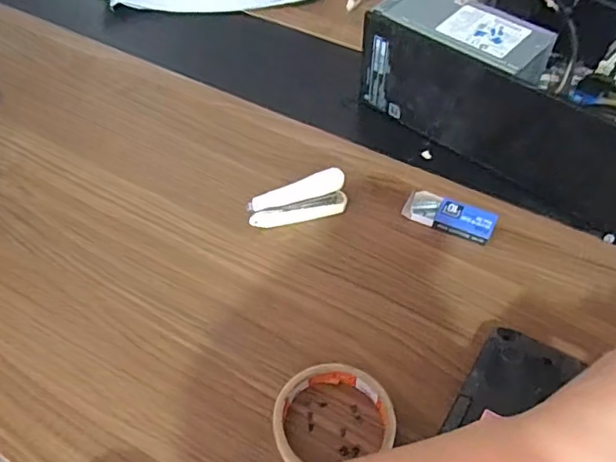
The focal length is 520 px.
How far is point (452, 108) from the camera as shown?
0.531 metres

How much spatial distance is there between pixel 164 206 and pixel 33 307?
0.154 metres

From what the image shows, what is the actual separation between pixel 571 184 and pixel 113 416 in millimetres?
446

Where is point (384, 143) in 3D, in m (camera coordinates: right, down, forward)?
(0.084, -0.093, 0.605)

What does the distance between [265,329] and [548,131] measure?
11.96 inches

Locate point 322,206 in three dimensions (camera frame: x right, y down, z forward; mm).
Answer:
(12, -20, 494)

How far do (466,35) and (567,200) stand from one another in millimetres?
177

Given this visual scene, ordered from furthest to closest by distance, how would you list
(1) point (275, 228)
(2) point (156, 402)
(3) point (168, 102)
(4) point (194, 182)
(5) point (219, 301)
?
(3) point (168, 102) → (4) point (194, 182) → (1) point (275, 228) → (5) point (219, 301) → (2) point (156, 402)

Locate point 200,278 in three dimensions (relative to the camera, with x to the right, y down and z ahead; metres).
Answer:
(-0.097, 0.045, 0.462)

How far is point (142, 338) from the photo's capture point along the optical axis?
0.419m

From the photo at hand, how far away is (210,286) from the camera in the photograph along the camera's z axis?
454mm

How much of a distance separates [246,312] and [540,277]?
25.4 cm

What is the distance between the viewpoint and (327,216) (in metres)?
0.498

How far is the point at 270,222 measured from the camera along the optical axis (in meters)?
0.489

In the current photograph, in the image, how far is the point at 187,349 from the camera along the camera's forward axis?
0.413m

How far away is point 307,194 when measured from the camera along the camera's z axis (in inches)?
19.21

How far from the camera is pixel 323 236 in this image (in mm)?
487

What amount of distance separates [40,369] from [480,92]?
45.4 cm

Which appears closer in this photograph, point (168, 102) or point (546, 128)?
point (546, 128)

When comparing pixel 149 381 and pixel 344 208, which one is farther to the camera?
pixel 344 208

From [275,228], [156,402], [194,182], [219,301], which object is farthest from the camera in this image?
[194,182]

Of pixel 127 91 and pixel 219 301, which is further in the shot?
pixel 127 91

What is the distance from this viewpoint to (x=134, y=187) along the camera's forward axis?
1.769ft
